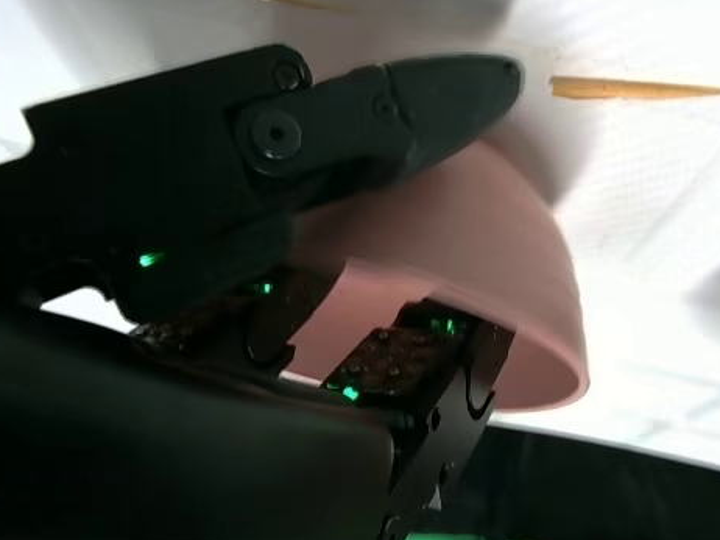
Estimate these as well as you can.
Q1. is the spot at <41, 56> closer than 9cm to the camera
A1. no

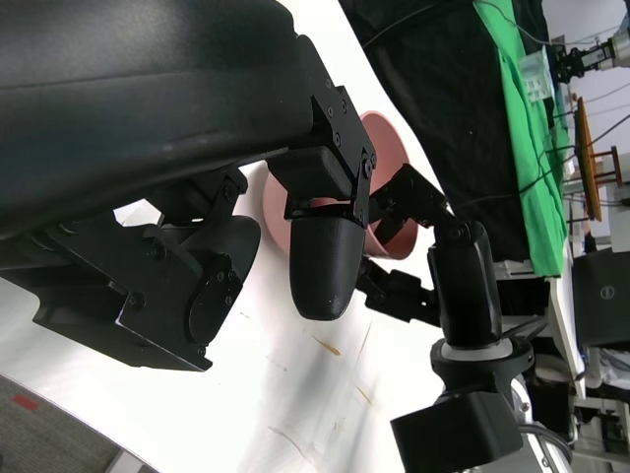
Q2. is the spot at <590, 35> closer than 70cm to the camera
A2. no

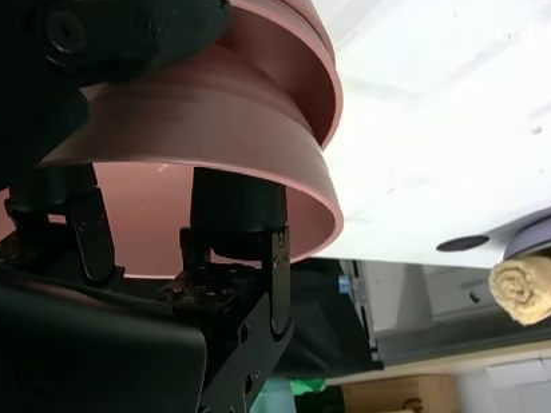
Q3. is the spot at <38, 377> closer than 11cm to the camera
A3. yes

